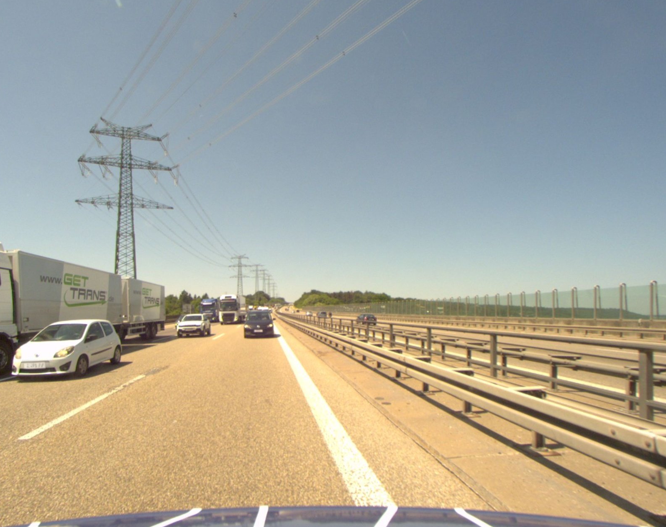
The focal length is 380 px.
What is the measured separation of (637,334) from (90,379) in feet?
101

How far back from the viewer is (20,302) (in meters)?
9.75

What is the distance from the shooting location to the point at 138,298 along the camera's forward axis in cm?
1999

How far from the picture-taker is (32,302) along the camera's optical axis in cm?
1034

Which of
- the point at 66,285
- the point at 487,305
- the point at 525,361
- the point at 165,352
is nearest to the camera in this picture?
the point at 525,361

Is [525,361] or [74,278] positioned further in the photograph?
[74,278]

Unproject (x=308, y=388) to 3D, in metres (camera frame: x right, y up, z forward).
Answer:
(-0.58, -2.72, 8.11)

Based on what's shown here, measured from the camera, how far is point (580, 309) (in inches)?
1330

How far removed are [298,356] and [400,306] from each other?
196ft

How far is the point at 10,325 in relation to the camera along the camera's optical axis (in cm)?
932

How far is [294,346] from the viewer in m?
17.7

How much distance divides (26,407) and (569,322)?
121 feet

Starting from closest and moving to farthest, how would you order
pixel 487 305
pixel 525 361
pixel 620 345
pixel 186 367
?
pixel 525 361 < pixel 186 367 < pixel 620 345 < pixel 487 305

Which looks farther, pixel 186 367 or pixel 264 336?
pixel 264 336

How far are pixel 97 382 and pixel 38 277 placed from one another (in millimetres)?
5057

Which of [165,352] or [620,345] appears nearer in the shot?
[165,352]

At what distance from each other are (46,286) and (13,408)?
261 inches

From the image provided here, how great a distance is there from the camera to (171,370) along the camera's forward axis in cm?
1014

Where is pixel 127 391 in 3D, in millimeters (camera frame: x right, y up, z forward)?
(-4543, -2786, 7436)

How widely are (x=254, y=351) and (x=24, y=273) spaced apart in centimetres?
839

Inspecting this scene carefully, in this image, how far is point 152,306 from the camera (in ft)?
73.5

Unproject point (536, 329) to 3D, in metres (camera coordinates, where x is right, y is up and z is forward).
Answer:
(16.89, -5.98, 36.09)

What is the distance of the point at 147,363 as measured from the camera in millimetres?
11641
